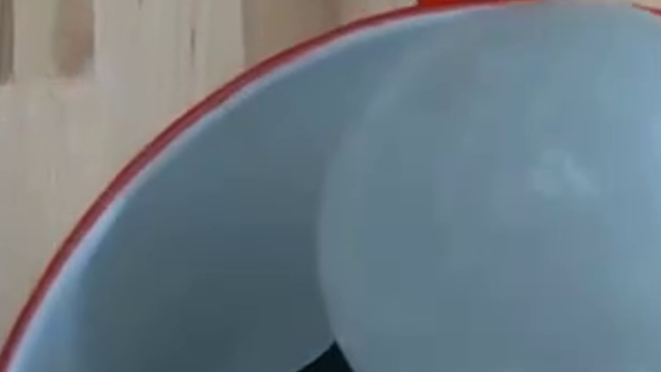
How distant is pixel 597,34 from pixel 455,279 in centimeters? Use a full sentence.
The distance separating pixel 455,279 and pixel 597,34 is roughly 2.7cm.
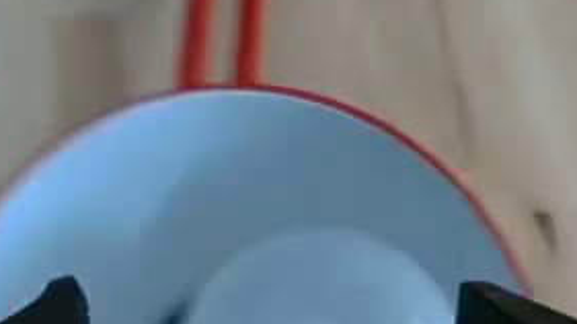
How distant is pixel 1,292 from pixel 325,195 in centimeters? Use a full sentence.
The distance separating pixel 325,195 and pixel 1,292 is roughly 7.9cm.
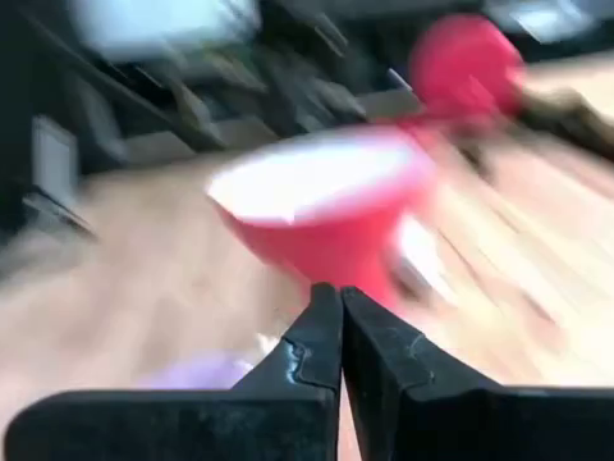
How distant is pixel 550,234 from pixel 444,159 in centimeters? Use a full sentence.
The distance separating pixel 444,159 and pixel 550,234 is roughly 24.1cm.
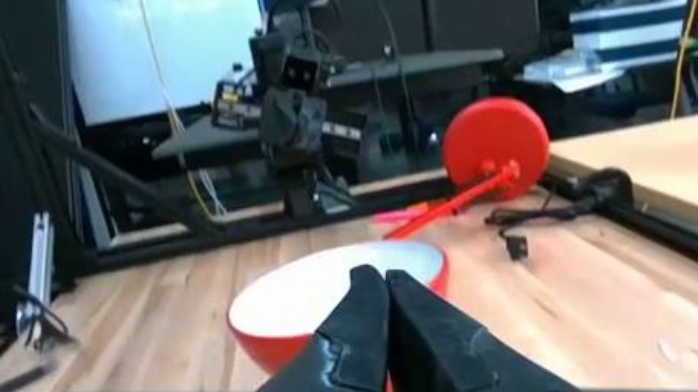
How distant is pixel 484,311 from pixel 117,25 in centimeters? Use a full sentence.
The distance separating pixel 117,25 and pixel 484,311 is roughly 299.2cm.
